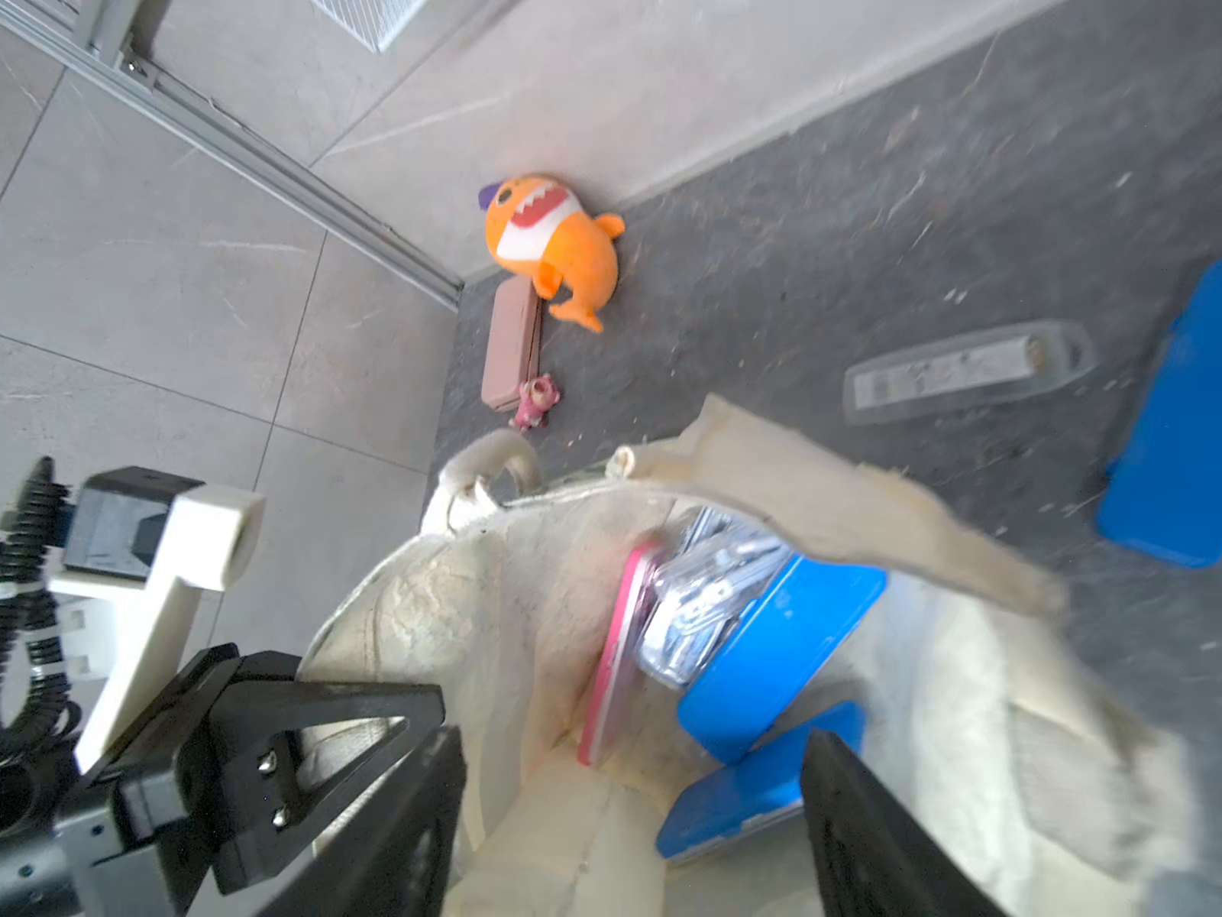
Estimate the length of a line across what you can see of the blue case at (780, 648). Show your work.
Physical size ≈ 5.1 cm
Edges: (741, 616), (813, 676)
Size in the image = √((813 − 741)² + (676 − 616)²) = 94 px
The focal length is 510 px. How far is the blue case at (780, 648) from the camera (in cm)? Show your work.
Distance = focal length × physical size / size in the image = 510 × 5.1 / 94 = 27.7 cm
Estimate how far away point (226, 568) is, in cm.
17.9
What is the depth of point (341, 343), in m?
0.698
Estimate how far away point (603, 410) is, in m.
0.548
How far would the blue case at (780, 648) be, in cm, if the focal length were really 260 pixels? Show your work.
Distance = focal length × physical size / size in the image = 260 × 5.1 / 94 = 14.1 cm
